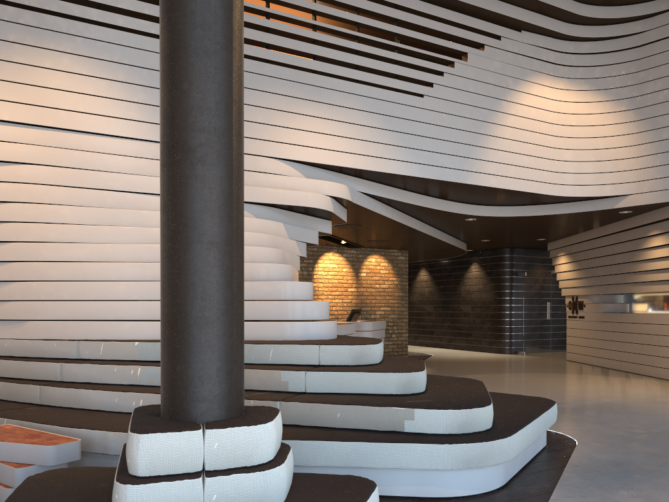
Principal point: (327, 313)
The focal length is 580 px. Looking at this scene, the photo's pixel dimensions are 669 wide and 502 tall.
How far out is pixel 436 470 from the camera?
3588 millimetres

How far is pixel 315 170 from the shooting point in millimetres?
6889

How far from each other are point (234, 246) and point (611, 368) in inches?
411

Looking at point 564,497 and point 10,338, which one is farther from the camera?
point 10,338

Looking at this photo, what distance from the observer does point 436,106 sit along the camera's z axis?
7.59m

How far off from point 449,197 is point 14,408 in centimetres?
661

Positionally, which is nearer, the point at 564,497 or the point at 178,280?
the point at 178,280

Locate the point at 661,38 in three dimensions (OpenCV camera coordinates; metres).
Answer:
(4.79, -3.94, 8.27)

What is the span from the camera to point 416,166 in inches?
293

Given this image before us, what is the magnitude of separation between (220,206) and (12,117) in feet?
12.7

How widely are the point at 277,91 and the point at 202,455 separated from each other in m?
5.18

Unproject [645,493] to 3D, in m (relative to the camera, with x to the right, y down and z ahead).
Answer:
(2.05, 1.16, 3.71)

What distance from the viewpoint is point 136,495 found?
7.16ft

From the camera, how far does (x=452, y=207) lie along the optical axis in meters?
9.13

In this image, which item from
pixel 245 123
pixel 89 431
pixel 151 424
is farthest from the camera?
pixel 245 123

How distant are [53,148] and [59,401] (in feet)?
7.85

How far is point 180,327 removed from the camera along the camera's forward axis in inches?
97.4

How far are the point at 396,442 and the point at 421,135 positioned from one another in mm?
5060

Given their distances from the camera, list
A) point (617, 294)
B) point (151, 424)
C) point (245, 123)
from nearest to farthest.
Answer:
point (151, 424) < point (245, 123) < point (617, 294)

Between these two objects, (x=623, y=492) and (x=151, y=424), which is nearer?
(x=151, y=424)

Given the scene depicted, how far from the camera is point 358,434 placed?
12.3 feet

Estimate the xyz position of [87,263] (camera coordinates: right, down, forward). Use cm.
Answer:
(-222, -46, 531)

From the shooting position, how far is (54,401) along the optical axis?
4.74 meters
